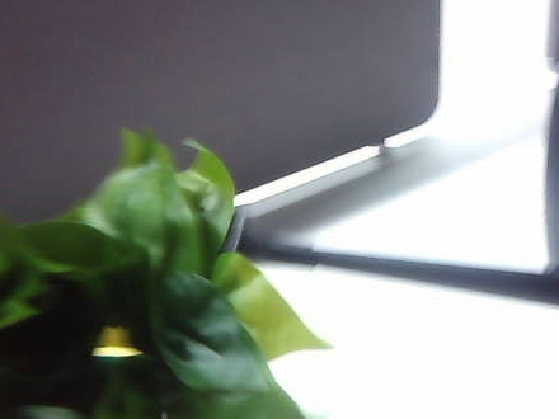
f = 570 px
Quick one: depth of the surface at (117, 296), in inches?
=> Maybe 8.8 inches.
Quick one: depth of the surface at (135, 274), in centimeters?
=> Estimated at 22.1 centimeters.
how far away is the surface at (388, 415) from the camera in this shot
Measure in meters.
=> Roughly 0.452 meters.
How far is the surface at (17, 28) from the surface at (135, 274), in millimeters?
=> Somewhere around 426 millimeters.
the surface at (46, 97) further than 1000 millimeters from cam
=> Nope.
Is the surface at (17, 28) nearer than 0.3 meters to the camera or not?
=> Nope.
